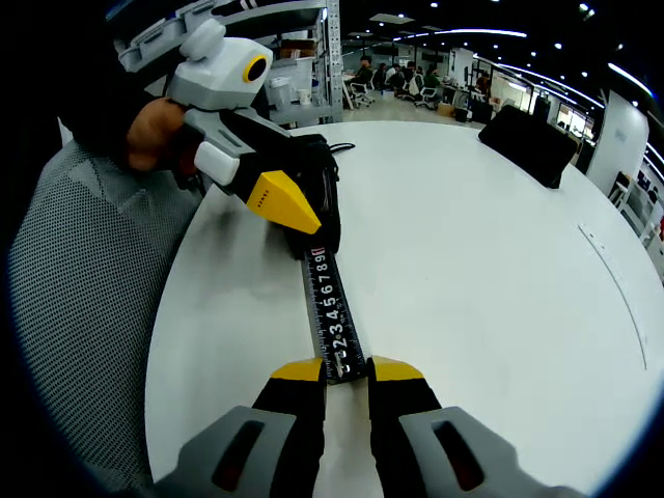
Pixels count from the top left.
Prompt: closer one? the spot at pixel x=477, y=415 / the spot at pixel x=429, y=246
[A] the spot at pixel x=429, y=246
[B] the spot at pixel x=477, y=415
Response: B

Prompt: Not the pixel distance, the real one: how far is the spot at pixel x=348, y=375 from the spot at pixel x=405, y=246?
[A] 12.0 centimeters
[B] 19.9 centimeters
[C] 7.3 centimeters
[D] 32.8 centimeters
Response: A

Prompt: distance from camera to the spot at pixel x=334, y=104?
[A] 51.8 centimeters
[B] 79.2 centimeters
Response: B

Prompt: How far from the camera would you say the spot at pixel x=366, y=98 is?
[A] 339.8 centimeters
[B] 576.5 centimeters
Response: A

Prompt: Compute the depth of the spot at pixel x=405, y=246 in camera coordinates.
[A] 18.7 centimeters
[B] 31.3 centimeters
Response: A

Prompt: What's the length of the vector from the spot at pixel x=334, y=104 to the spot at pixel x=403, y=311?
[A] 21.7 centimeters
[B] 45.4 centimeters
[C] 95.0 centimeters
[D] 10.4 centimeters
Response: C

Prompt: Do you think the spot at pixel x=403, y=311 or the spot at pixel x=348, y=375 is closer to the camera?
[A] the spot at pixel x=348, y=375
[B] the spot at pixel x=403, y=311
Response: A

